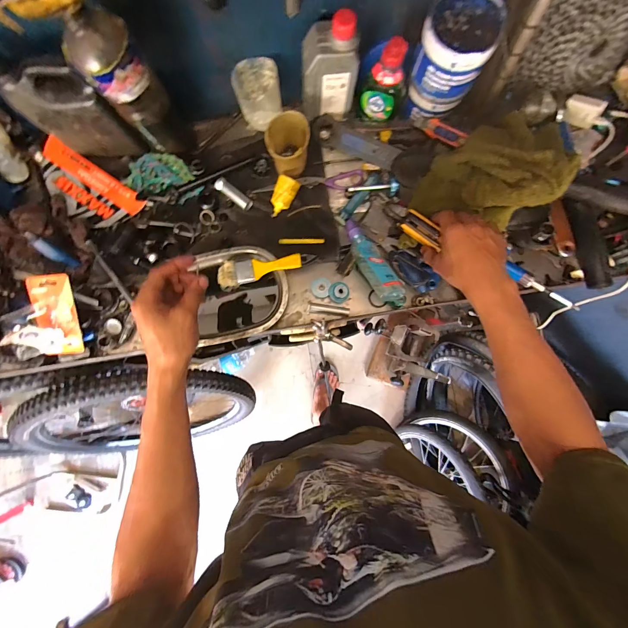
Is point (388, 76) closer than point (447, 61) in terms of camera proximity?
No

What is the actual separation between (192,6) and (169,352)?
1.522ft

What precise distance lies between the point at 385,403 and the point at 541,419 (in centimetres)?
103.6

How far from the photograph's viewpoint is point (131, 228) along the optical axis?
0.545 m

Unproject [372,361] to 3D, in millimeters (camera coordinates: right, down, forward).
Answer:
(251, 204, 1344)

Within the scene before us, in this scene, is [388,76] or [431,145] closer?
[388,76]

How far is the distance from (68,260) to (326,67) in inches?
20.25

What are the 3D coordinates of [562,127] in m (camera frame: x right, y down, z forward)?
(0.404, -0.303, 0.505)

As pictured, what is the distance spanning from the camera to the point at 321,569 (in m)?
0.238

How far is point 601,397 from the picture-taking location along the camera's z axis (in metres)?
0.867

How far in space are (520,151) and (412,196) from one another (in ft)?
0.511

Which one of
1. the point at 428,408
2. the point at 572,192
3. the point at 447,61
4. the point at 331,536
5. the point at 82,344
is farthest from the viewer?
the point at 428,408

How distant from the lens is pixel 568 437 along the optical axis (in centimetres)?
34.3

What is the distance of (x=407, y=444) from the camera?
120.6 centimetres

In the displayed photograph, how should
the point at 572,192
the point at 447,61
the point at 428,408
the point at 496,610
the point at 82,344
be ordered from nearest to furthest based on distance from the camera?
the point at 496,610 → the point at 447,61 → the point at 572,192 → the point at 82,344 → the point at 428,408

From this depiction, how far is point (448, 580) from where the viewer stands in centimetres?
19.5

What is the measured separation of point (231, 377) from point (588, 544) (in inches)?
39.03

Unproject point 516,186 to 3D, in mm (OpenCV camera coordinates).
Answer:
(285, -179, 436)

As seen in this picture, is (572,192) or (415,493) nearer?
(415,493)

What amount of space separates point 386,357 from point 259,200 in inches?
36.52

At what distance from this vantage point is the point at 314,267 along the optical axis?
552 millimetres

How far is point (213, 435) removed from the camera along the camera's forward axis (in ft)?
4.428

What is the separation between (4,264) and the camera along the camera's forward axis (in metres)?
0.546
